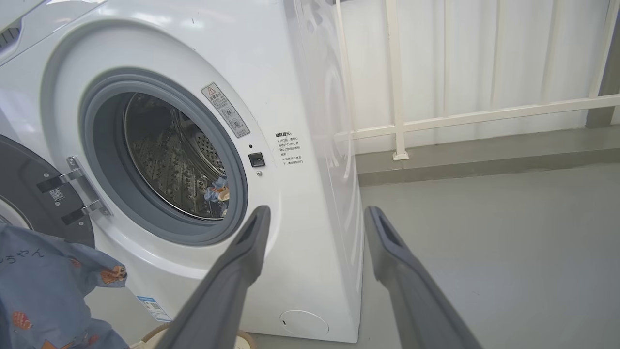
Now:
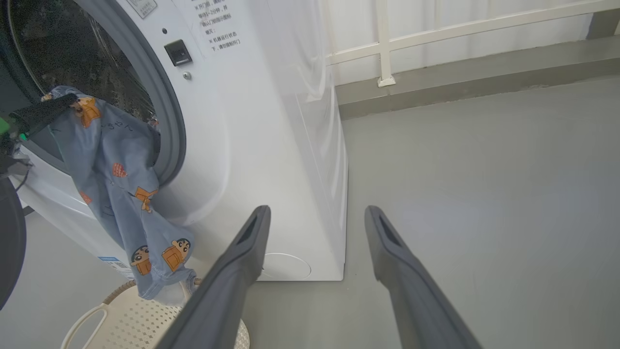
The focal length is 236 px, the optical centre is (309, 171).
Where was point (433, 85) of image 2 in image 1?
[443, 163]
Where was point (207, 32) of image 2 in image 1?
[282, 154]
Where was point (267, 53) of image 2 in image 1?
[319, 169]
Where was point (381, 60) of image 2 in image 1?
[396, 138]
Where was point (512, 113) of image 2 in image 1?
[516, 194]
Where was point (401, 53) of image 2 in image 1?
[414, 133]
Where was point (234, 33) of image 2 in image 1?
[300, 156]
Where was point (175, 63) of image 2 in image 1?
[253, 165]
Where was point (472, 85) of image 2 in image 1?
[478, 165]
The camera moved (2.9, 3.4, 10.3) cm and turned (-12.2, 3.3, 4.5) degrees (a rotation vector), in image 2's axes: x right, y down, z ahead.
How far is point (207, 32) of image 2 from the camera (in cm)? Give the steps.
Match in image 1: (282, 154)
Lens distortion: small
Without the rotation = (282, 154) rotated by (12.2, -3.3, -4.5) degrees = (263, 104)
Shift in y = 104 - 32 = 72 px
Pixels from centre = 104 - 171 = -67 px
Depth = (focal length * move down - pixels from centre * move ahead) / shift = (236 * 3.4 - (-67) * 10.3) / 72 = (802.4 - (-690.1)) / 72 = 1492.5 / 72 = 20.7 cm
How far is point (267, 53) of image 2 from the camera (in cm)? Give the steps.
Match in image 1: (319, 169)
Lens distortion: small
Without the rotation = (319, 169) rotated by (12.2, -3.3, -4.5) degrees = (303, 118)
Shift in y = 118 - 53 = 65 px
Pixels from centre = 118 - 171 = -53 px
Depth = (focal length * move down - pixels from centre * move ahead) / shift = (236 * 3.4 - (-53) * 10.3) / 65 = (802.4 - (-545.9)) / 65 = 1348.3 / 65 = 20.7 cm
